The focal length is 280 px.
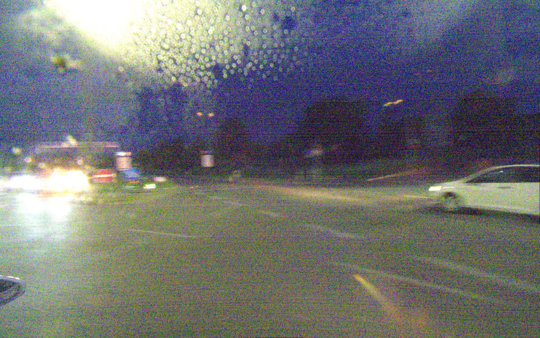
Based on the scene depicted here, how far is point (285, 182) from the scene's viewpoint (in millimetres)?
26572

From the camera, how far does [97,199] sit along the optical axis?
13103 mm

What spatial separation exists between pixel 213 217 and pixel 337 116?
32.8m

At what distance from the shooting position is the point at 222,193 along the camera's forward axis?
16498 mm

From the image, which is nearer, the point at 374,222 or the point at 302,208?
the point at 374,222

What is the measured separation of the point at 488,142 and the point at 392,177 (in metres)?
21.5

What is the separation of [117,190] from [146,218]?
1276cm

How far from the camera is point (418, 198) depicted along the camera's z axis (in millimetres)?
12128

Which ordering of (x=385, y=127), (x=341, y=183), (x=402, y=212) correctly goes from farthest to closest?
(x=385, y=127)
(x=341, y=183)
(x=402, y=212)

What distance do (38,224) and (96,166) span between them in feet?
25.4

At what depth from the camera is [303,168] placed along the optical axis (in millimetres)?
37856

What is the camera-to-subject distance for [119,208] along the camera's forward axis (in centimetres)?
1094

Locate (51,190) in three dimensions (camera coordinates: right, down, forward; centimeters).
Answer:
(-1659, 120, 2089)

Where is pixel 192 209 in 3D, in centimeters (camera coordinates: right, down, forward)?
(-288, 126, 1023)

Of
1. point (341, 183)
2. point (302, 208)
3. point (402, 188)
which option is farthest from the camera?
point (341, 183)

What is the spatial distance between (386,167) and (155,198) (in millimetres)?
23922

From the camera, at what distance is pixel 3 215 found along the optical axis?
9763mm

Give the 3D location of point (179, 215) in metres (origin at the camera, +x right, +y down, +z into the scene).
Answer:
(-2.93, 1.29, 8.91)

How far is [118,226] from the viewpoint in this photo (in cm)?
738

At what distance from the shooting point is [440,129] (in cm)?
2573

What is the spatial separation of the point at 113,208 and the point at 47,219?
2.27 metres

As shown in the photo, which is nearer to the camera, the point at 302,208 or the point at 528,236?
the point at 528,236

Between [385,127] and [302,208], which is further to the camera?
[385,127]
